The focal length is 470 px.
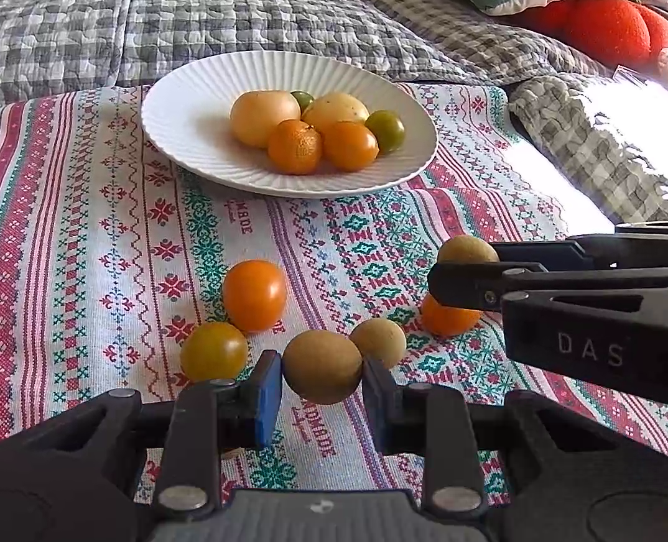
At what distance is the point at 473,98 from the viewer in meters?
0.425

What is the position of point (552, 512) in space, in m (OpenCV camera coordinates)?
(0.030, 0.034, 0.053)

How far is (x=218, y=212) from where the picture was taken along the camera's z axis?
271 millimetres

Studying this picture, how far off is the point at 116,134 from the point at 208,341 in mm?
214

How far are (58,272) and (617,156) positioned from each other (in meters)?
0.460

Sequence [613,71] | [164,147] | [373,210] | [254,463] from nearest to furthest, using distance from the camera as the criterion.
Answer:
[254,463], [164,147], [373,210], [613,71]

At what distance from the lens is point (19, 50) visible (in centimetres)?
31.9

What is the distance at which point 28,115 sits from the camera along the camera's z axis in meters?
0.308

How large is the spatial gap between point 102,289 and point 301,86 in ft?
0.816

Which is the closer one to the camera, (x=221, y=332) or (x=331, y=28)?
(x=221, y=332)

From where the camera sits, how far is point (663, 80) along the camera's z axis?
1.678 ft

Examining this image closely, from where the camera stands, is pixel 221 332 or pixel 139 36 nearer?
pixel 221 332

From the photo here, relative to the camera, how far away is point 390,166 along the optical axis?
300mm

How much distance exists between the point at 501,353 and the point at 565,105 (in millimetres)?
318

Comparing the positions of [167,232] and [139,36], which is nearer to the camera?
[167,232]

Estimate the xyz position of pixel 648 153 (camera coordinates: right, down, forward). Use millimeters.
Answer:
(302, -109, 359)

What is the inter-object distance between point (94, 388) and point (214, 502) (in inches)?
5.97

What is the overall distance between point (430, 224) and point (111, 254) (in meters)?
0.201

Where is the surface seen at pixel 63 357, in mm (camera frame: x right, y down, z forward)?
(-127, 42, 190)

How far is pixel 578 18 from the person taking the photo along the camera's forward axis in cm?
54.2

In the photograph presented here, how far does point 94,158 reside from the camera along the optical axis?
11.26 inches

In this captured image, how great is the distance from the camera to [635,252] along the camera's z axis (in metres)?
0.159

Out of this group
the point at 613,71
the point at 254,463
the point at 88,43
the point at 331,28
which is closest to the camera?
the point at 254,463
